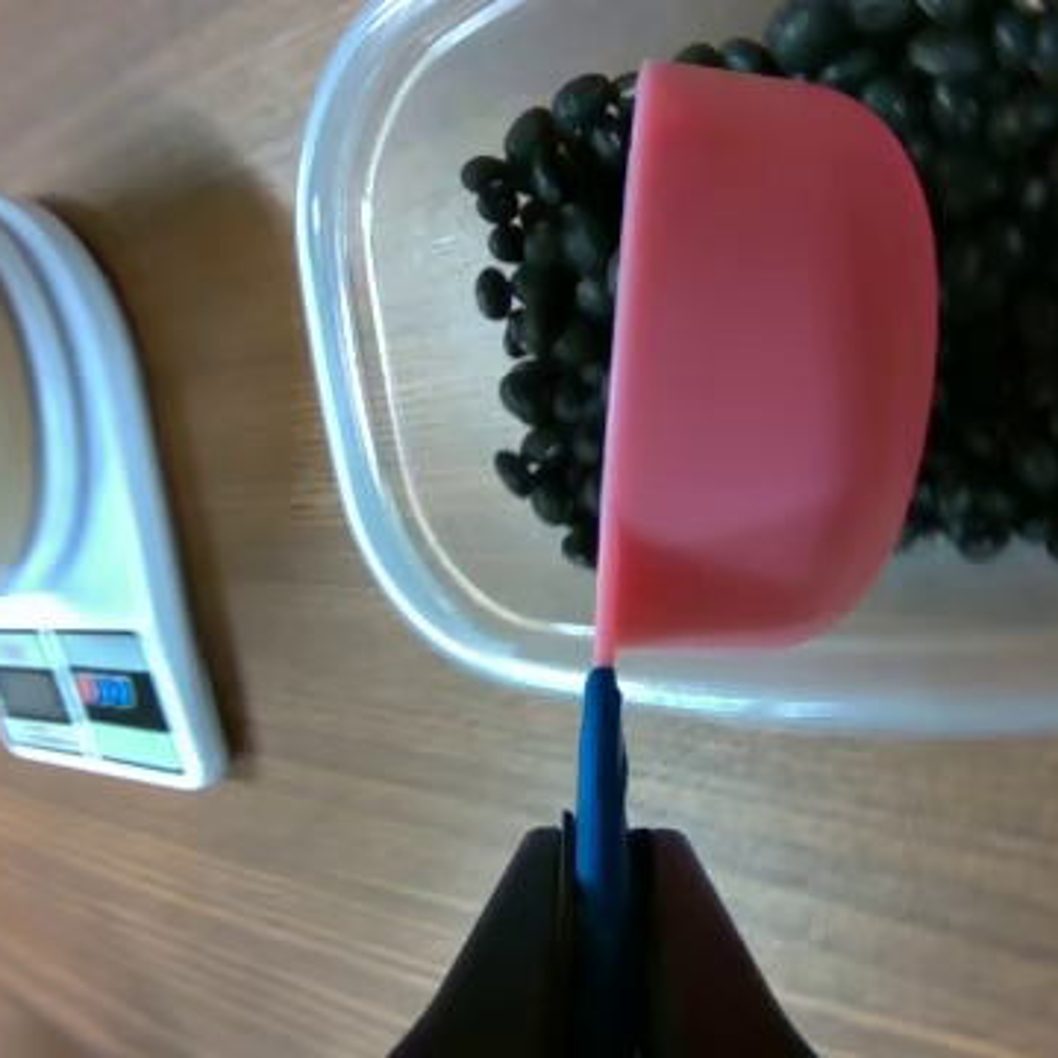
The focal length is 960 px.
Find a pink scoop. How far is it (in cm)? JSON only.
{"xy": [780, 289], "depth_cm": 10.0}
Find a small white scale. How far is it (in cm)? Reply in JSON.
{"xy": [74, 630], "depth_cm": 34.9}
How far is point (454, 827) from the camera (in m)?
0.285
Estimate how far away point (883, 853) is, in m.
0.208
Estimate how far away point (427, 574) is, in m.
0.169
